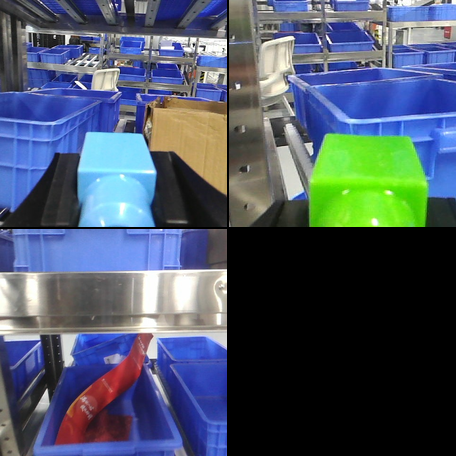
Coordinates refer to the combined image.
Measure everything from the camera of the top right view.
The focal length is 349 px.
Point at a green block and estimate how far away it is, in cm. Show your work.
Position in the image: (367, 181)
Edges: (308, 220), (426, 222)
Apparent size = sqrt((426 - 308)**2 + (222 - 220)**2) = 118 px
Actual size ~ 3.0 cm
Distance from the camera = focal length * actual size / apparent size = 349 * 3.0 / 118 = 8.9 cm
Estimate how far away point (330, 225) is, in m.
0.08
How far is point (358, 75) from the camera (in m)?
1.12
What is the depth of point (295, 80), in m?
0.87
